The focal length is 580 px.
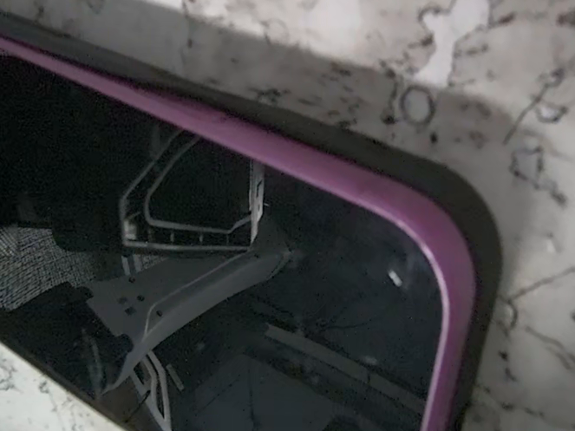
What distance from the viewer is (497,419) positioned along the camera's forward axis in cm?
8.9

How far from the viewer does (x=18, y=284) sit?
144 millimetres

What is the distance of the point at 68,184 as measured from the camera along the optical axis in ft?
0.397

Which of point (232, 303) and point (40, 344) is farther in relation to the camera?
point (40, 344)

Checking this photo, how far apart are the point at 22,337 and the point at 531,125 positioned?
12.5cm

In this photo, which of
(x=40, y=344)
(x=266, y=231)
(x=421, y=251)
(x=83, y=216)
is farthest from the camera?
(x=40, y=344)

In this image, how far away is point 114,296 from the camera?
12.3 centimetres

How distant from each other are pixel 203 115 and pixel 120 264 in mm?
39

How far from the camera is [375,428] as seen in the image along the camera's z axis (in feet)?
0.297

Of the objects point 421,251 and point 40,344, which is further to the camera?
point 40,344

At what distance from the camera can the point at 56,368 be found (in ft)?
0.469

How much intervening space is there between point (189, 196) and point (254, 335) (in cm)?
2.5

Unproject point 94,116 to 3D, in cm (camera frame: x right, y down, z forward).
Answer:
(-3.2, -1.6, 11.0)

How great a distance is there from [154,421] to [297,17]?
0.082 metres

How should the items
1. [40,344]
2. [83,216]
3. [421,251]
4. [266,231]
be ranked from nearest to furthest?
[421,251] → [266,231] → [83,216] → [40,344]

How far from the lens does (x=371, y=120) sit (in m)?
0.088

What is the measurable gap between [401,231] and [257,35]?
42 mm

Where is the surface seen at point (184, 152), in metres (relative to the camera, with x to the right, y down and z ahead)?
(-0.016, -0.010, 0.099)

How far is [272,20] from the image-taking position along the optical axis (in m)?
0.094

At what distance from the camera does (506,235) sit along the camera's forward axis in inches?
3.10

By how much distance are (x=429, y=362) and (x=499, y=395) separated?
0.017m

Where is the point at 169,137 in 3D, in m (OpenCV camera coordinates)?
(-0.018, -0.012, 0.100)

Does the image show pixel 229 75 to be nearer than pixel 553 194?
No
